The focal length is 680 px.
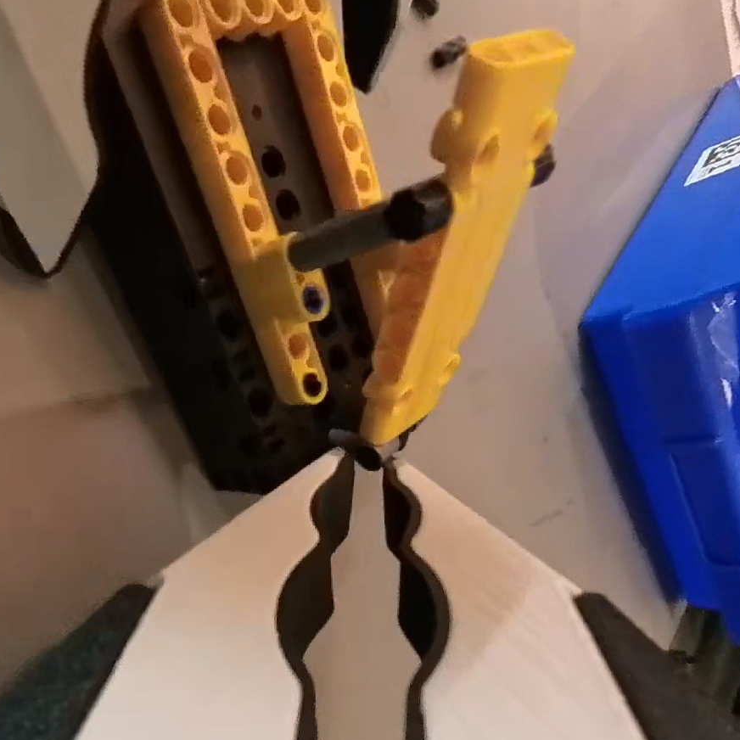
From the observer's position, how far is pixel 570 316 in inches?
11.75

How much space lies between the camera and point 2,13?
98mm

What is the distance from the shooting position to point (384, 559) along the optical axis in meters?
0.196

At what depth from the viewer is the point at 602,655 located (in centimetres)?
7.9

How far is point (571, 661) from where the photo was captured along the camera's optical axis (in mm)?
78

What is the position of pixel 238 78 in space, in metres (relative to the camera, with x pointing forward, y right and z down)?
(0.142, -0.024, -0.050)

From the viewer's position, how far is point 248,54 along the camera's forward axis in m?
0.145

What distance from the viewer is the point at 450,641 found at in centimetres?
8.1

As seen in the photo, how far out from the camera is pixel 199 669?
77 millimetres

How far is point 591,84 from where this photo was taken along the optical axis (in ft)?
1.095

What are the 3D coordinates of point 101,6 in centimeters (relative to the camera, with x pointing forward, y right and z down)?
(10.9, -3.7, -4.7)

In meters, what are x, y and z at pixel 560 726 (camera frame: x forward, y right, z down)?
(0.068, 0.021, 0.040)
